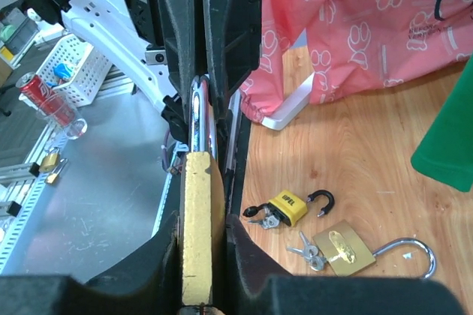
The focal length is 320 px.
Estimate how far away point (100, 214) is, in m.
0.62
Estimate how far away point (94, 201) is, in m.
0.65
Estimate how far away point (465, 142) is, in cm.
26.1
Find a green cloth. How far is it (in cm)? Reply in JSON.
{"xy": [462, 150], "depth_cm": 26.8}
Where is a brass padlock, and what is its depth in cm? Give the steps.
Position in the image: (50, 159)
Endpoints: (43, 173), (58, 147)
Size in pixels = sqrt((58 - 43)^2 + (173 - 147)^2) = 30 px
Real size ≈ 7.5 cm
Distance = focal length * real size / size in pixels = 320 * 7.5 / 30 = 80.0 cm
